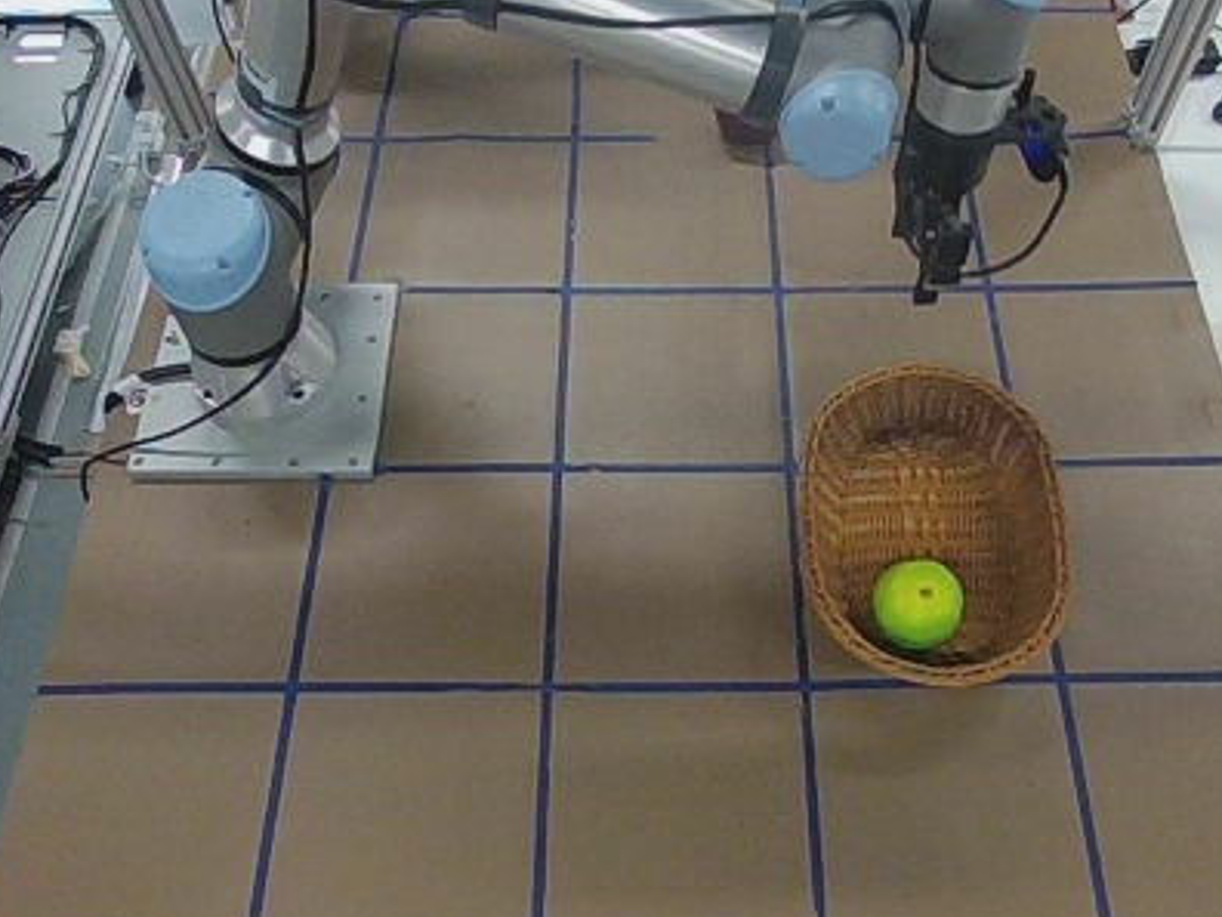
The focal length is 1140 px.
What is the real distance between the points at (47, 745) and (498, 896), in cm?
43.9
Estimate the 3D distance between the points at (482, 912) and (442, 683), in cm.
21.3
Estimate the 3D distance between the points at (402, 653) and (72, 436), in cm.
140.2
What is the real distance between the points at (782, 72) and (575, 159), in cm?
68.1
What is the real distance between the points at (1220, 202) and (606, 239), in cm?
79.5
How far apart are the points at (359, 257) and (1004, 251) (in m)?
0.75
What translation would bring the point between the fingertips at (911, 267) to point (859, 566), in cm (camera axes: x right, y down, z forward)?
-4.4, 28.3, 3.2
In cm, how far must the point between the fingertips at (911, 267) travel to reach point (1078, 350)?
29.2
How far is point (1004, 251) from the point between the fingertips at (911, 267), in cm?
30.4
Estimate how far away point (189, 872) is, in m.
0.98
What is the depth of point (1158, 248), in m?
1.32
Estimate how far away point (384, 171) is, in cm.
139.3
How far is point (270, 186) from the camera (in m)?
1.08
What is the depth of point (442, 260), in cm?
131.7
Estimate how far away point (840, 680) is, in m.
1.06
